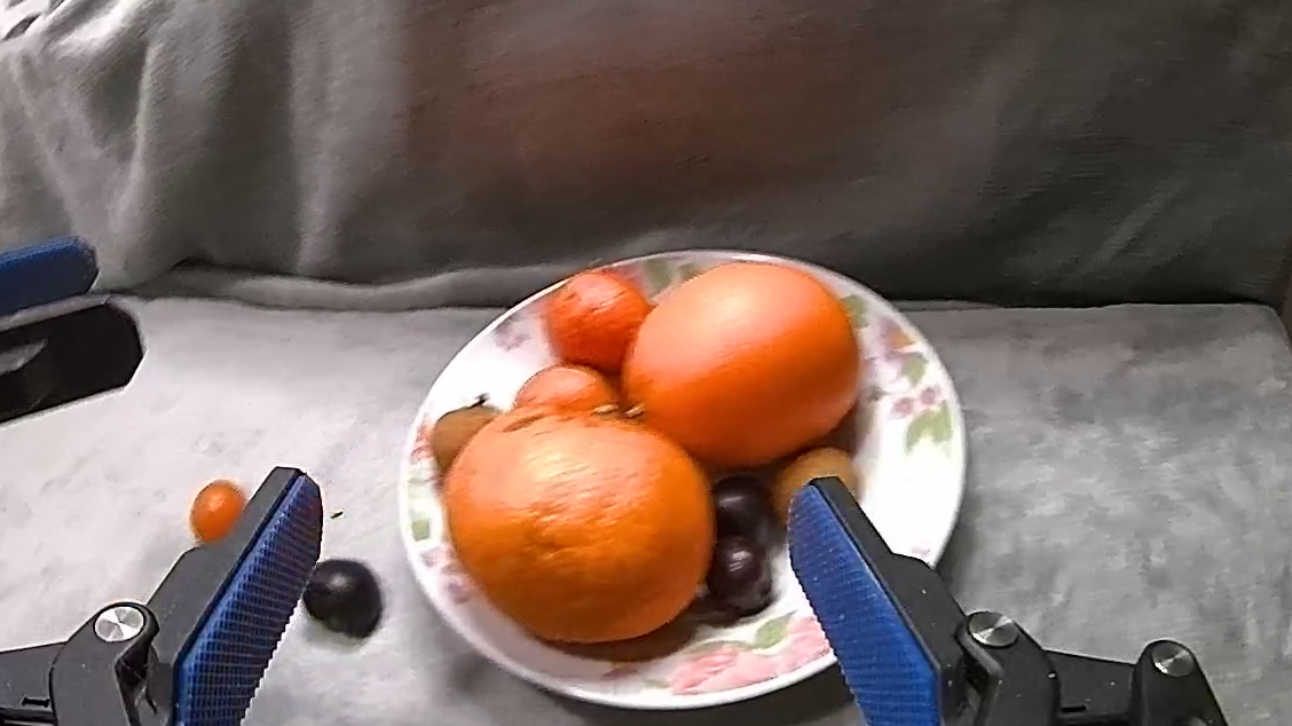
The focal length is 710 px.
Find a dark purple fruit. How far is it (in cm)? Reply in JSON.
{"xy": [746, 510], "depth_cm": 19.3}
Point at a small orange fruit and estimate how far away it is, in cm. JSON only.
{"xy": [580, 520], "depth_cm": 15.2}
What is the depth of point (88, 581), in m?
0.24
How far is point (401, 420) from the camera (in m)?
0.28
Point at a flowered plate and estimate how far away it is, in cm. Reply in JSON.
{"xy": [904, 432], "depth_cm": 19.7}
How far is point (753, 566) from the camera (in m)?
0.18
